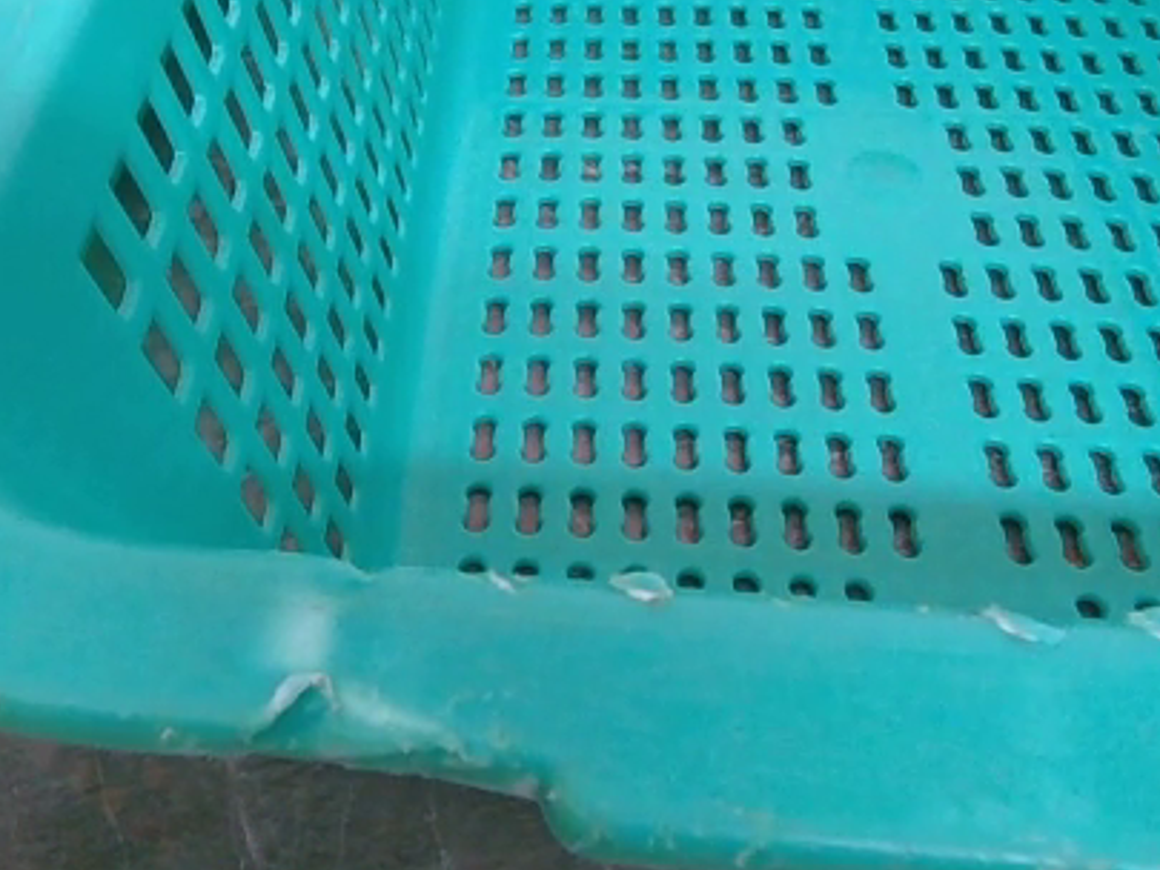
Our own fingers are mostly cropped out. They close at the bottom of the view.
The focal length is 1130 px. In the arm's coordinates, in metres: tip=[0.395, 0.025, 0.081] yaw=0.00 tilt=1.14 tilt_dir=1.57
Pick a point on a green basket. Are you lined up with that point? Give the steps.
Green basket: pixel (640, 284)
Where the gripper would land if lowered vertically: (447, 848)
Offset right in the image ≈ 0.039 m
Offset up in the image ≈ 0.136 m
Image right, in the arm's axes = (cos(yaw), sin(yaw)) = (cos(0.00), sin(0.00)) = (1.000, 0.000)
Image up, in the arm's axes = (-sin(yaw), cos(yaw)) = (0.000, 1.000)
Move = offset right * image right + offset up * image up = 0.039 * (1.000, 0.000) + 0.136 * (0.000, 1.000) = (0.039, 0.136) m
Goal = tip + move = (0.395, 0.025) + (0.039, 0.136) = (0.434, 0.161) m
Distance to move = sqrt(0.039^2 + 0.136^2) = 0.141 m
Lined up (within 0.02 m)? 0.141 >= 0.02, so no
